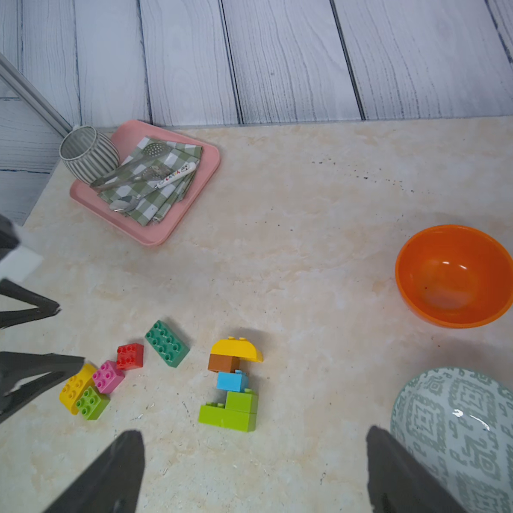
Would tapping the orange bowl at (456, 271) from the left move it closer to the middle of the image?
no
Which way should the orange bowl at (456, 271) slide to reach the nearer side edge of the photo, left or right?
right
